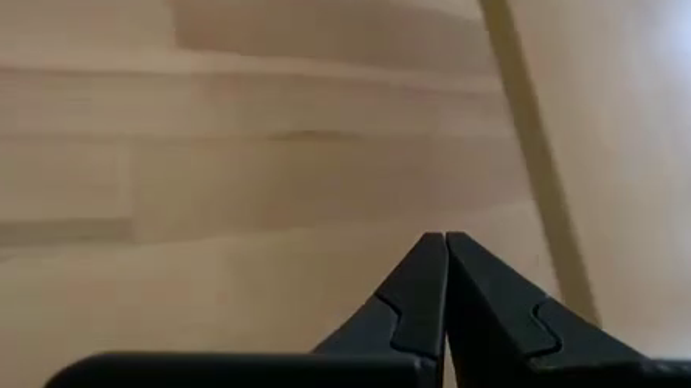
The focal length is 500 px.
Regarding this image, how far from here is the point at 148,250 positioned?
0.228 metres

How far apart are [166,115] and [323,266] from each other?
0.106 m

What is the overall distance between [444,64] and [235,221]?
0.596ft

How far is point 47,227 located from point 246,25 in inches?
5.36

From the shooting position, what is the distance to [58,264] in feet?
0.696

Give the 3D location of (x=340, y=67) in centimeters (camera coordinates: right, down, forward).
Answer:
(-0.2, -7.5, 29.6)

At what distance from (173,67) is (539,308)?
0.738 feet

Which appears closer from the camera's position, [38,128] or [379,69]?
[38,128]

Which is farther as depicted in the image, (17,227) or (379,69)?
(379,69)

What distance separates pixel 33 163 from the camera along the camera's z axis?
21.5 centimetres

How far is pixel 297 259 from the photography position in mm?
260

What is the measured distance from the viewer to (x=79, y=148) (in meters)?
0.224

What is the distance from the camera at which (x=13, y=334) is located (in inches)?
7.93

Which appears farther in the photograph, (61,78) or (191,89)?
(191,89)

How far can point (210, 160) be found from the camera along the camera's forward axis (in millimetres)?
249

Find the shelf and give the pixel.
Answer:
[654, 115]

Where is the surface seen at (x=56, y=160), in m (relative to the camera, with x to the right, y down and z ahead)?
(-0.119, -0.014, 0.219)

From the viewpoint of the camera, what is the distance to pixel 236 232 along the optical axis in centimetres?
24.8
